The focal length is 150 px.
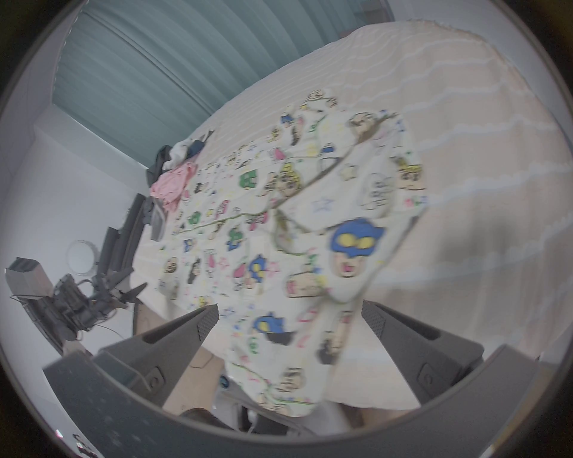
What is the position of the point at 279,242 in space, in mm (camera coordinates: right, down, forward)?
(-9, 18, 202)

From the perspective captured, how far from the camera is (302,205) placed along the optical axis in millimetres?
195

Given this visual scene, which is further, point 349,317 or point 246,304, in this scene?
point 246,304

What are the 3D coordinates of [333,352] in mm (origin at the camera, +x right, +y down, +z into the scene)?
(48, 125, 128)

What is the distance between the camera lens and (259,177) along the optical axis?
0.966 feet

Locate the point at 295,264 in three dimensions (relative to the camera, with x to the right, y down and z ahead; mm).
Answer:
(10, 39, 172)

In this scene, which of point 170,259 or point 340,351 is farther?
point 170,259

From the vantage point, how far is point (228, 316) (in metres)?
0.213

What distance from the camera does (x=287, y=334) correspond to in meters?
0.157

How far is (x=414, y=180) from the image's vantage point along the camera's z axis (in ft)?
0.461

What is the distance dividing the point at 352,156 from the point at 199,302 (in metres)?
0.353

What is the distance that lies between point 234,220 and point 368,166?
0.758 ft

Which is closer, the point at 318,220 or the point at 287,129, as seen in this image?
the point at 318,220

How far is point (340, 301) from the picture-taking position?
0.450ft

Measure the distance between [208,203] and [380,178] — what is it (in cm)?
37.1

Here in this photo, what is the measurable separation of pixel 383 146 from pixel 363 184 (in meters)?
0.055

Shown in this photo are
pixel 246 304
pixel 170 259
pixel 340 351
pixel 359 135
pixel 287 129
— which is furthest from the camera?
pixel 170 259

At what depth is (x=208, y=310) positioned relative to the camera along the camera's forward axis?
3.07 inches

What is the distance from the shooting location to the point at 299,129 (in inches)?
9.61

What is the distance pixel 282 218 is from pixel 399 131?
0.208 m

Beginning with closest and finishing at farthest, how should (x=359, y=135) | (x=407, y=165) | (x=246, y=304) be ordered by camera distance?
1. (x=407, y=165)
2. (x=359, y=135)
3. (x=246, y=304)

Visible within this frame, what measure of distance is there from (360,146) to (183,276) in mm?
436

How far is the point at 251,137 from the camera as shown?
0.398 metres
